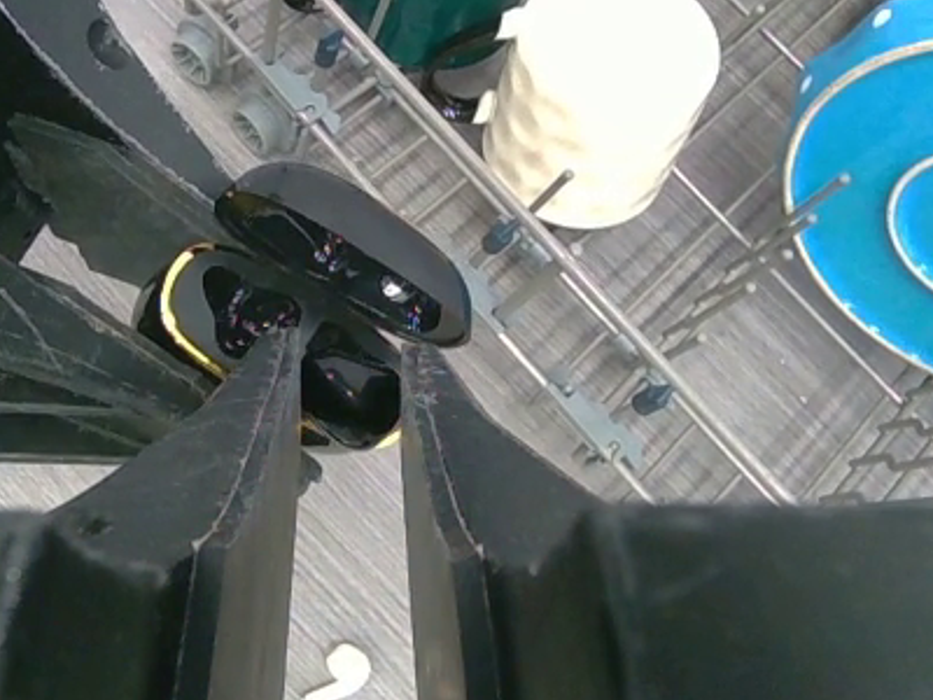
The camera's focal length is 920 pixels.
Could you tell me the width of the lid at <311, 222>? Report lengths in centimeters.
1.8 centimetres
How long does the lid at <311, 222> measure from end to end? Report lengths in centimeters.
4.9 centimetres
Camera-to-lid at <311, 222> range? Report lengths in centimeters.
15.9 centimetres
